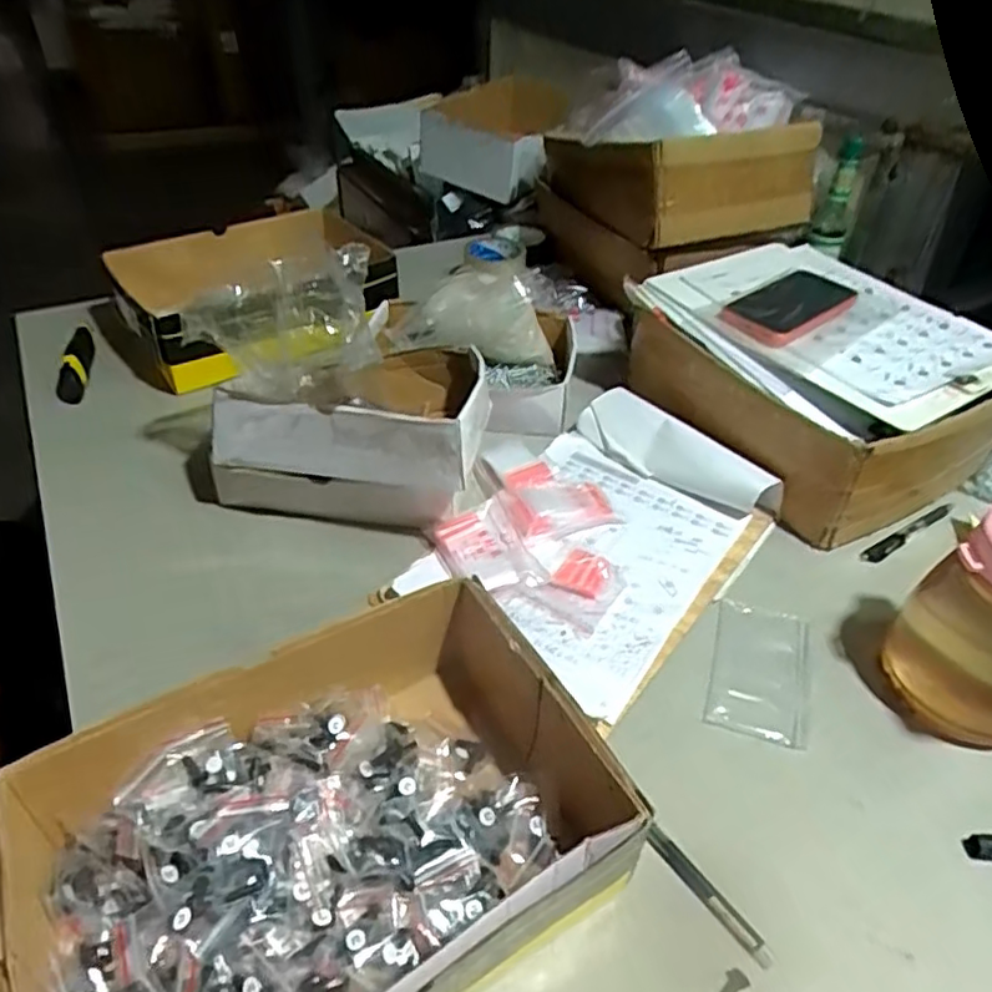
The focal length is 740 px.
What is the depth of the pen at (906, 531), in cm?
71.1
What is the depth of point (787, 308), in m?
0.762
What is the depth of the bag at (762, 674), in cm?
58.0
